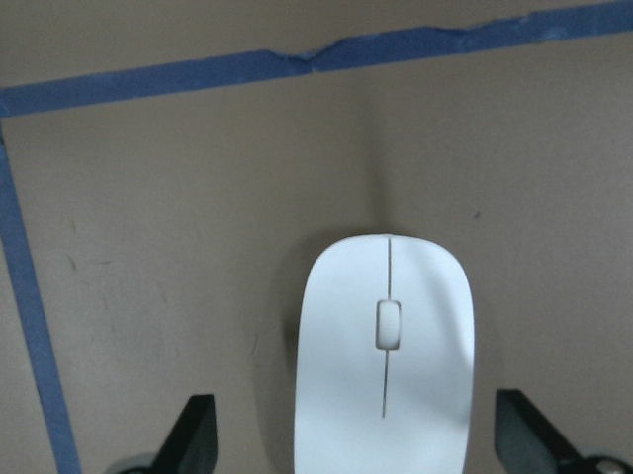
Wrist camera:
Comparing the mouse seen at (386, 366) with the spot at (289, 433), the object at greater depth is the spot at (289, 433).
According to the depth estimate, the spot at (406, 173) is 159 mm from the camera.
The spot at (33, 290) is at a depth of 172 mm.
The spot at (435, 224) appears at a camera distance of 162 mm.
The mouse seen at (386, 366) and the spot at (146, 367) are 92 mm apart.
